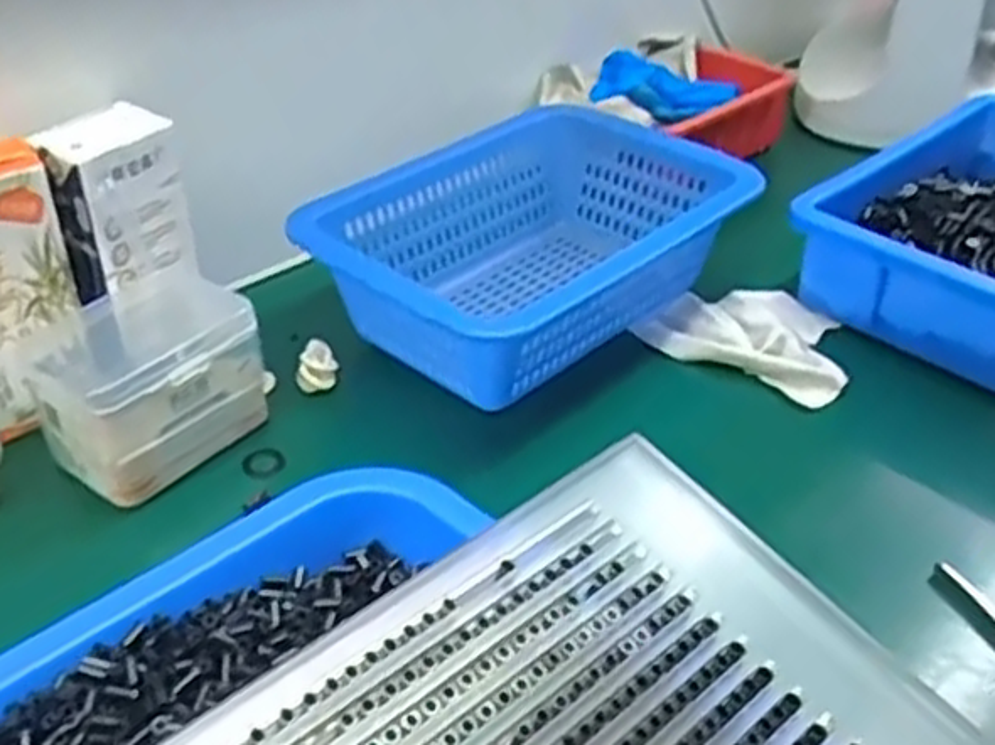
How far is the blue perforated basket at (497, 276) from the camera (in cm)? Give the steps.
Edges: (385, 353), (706, 146)
True span ≈ 20.8 cm
Apparent span = √((706 − 385)² + (353 − 146)²) = 382 px
Focal length ≈ 1060 px
Distance = focal length × true span / apparent span = 1060 × 20.8 / 382 = 57.7 cm
